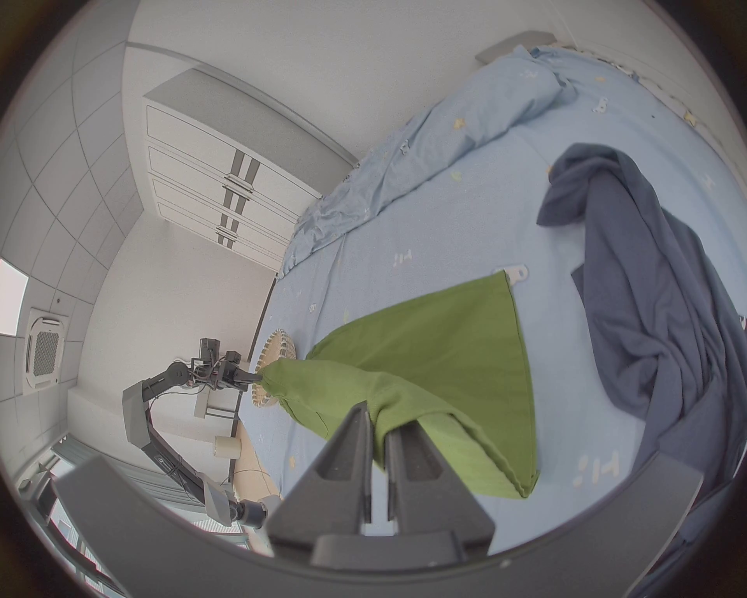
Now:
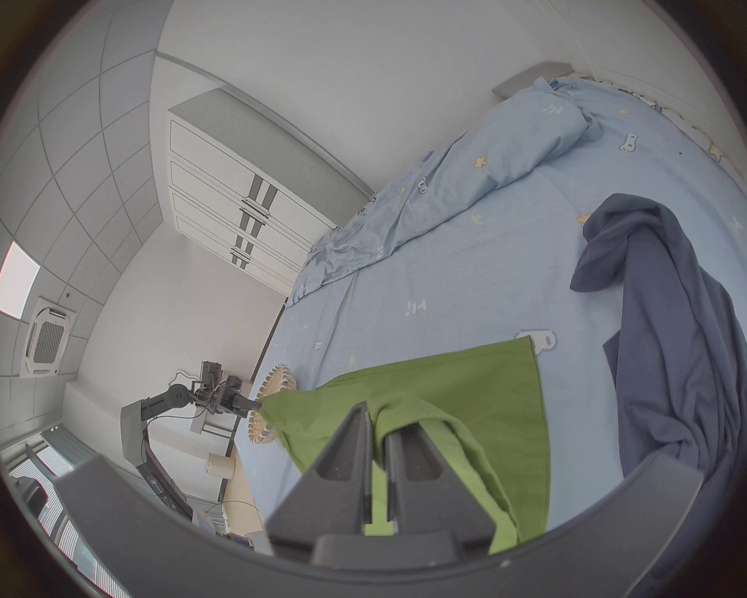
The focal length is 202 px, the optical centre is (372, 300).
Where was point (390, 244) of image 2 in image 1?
[376, 205]
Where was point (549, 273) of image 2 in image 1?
[521, 217]
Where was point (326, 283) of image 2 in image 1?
[315, 250]
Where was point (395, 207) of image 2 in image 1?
[379, 170]
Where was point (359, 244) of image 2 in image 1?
[346, 208]
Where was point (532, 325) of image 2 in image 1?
[507, 261]
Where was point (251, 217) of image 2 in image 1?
[235, 194]
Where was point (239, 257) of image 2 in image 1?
[225, 236]
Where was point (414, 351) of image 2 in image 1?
[402, 297]
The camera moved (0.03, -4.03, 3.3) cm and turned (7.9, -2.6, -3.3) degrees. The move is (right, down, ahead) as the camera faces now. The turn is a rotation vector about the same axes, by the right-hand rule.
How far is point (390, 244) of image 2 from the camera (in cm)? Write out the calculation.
In image 1: (376, 205)
Lens distortion: small
With the camera's turn undone = (376, 205) rotated by (-7.9, 2.6, 3.3) degrees = (389, 238)
Parallax in y = 238 − 244 = -6 px, too small to triangulate
Estimated depth ≈ 58.7 cm
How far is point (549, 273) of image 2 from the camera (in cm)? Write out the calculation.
In image 1: (521, 217)
Lens distortion: too large to triangulate
Estimated depth ≈ 22.1 cm
